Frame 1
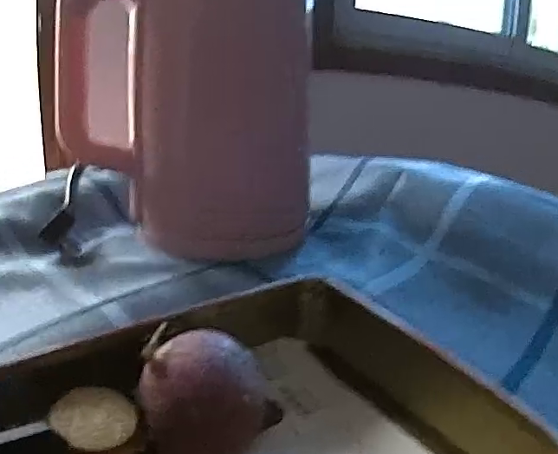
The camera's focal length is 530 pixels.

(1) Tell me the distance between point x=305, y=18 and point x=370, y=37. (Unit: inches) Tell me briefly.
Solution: 35.4 inches
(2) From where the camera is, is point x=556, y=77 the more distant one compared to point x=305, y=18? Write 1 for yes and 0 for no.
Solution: 1
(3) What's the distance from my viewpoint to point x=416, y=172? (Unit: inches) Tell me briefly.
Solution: Approximately 17.1 inches.
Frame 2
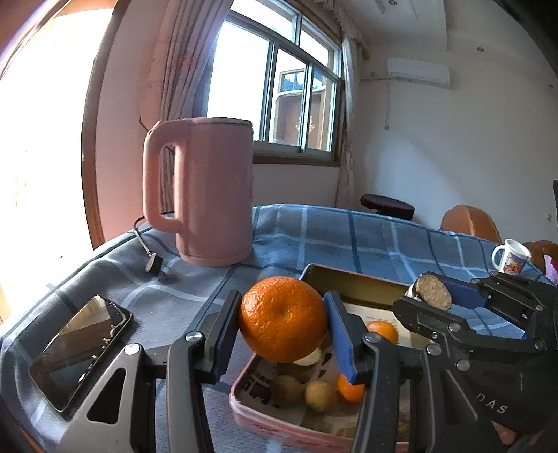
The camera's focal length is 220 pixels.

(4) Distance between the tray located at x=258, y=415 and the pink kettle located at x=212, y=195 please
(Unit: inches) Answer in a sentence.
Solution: The distance is about 10.7 inches.
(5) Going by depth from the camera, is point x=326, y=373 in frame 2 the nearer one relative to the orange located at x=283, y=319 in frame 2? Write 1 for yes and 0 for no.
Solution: 0
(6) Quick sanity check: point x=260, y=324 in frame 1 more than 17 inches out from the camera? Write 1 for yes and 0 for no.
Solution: 0
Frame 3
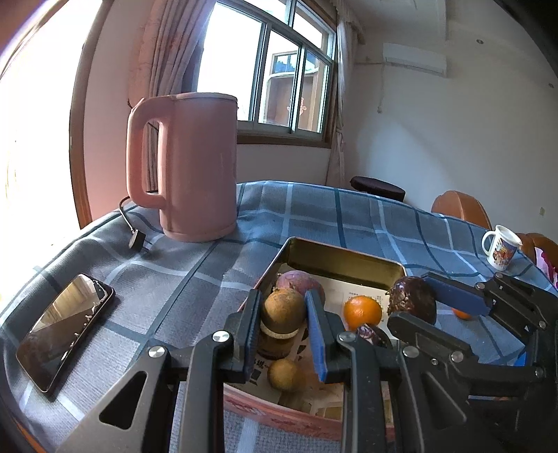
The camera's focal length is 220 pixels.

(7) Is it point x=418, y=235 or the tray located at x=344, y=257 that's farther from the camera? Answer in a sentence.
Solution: The more distant is point x=418, y=235.
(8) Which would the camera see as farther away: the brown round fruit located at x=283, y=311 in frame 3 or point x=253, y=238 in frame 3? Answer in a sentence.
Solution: Point x=253, y=238 in frame 3 is farther.
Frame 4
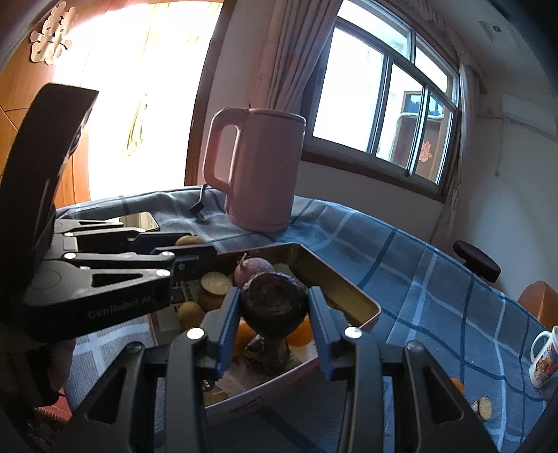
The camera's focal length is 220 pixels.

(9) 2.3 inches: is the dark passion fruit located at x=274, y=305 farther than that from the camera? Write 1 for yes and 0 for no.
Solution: 1
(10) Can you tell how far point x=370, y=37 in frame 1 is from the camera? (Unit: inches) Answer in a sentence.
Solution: Point x=370, y=37 in frame 1 sits about 46.6 inches away.
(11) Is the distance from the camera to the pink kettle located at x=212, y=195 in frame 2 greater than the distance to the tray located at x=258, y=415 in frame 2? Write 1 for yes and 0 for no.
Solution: 1
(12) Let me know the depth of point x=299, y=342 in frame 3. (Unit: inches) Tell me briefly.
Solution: 7.0 inches.
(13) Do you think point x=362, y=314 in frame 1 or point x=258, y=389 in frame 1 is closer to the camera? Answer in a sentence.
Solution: The nearer one is point x=258, y=389 in frame 1.
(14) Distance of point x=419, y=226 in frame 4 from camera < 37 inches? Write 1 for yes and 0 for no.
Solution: 0
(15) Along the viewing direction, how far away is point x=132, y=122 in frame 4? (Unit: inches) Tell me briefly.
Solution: Maybe 50.3 inches.
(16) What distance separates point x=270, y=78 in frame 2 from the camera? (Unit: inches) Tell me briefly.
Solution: Maybe 47.6 inches.
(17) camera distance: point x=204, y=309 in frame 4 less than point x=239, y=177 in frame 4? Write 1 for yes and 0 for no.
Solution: 1
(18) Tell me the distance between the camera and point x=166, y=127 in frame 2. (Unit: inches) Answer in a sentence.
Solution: I'd say 8.8 inches.
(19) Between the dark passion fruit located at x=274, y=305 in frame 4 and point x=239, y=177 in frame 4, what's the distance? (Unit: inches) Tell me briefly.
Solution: 12.5 inches or so.
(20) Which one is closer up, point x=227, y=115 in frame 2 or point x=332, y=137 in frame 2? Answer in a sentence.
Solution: Point x=227, y=115 in frame 2 is nearer.
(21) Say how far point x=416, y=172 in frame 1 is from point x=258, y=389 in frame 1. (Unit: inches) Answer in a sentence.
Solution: That's roughly 11.7 inches.
